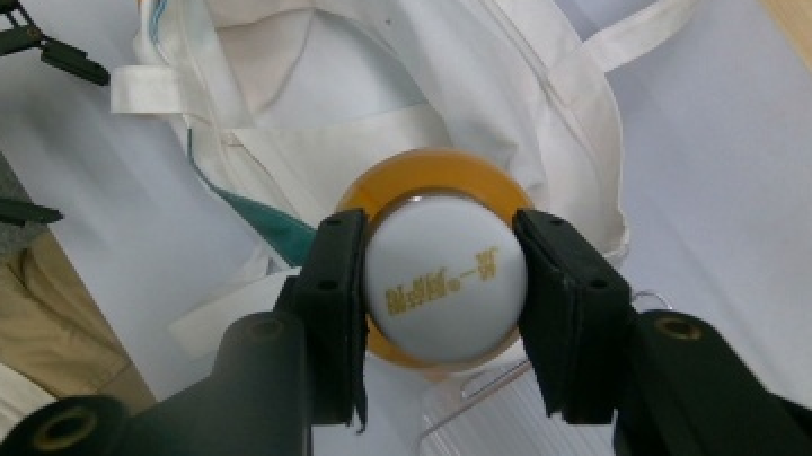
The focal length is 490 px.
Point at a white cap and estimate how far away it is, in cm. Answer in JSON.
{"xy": [445, 265], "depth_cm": 8.7}
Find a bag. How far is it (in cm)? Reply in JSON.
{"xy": [334, 57], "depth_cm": 33.3}
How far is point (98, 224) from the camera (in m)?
0.347
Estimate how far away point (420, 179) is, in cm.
11.4
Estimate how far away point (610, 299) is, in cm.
7.4
